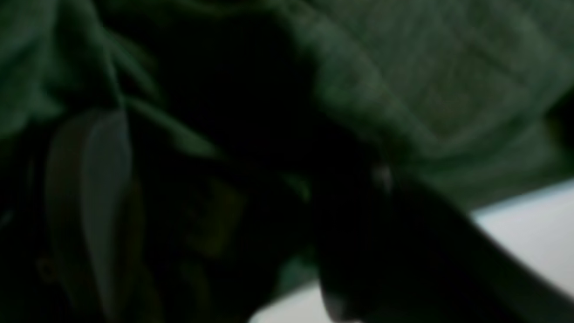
what is distance of the point at (x=1, y=8) to the camera
[A] 2.5 cm
[B] 9.4 cm
[C] 6.0 cm
[D] 3.9 cm
B
Give me the depth of the point at (x=78, y=29).
[A] 5.7 cm
[B] 10.1 cm
B
Need depth of the point at (x=413, y=51) from the camera.
[A] 6.9 cm
[B] 14.3 cm
B
I want to know how far the point at (x=485, y=82) is from the camera.
[A] 24.1 cm
[B] 9.7 cm
[C] 15.3 cm
C
the depth at the point at (x=537, y=221)?
[A] 17.2 cm
[B] 8.1 cm
[C] 3.8 cm
A
what depth is the point at (x=125, y=72) at
[A] 5.4 cm
[B] 2.7 cm
[C] 20.9 cm
[D] 10.6 cm
D
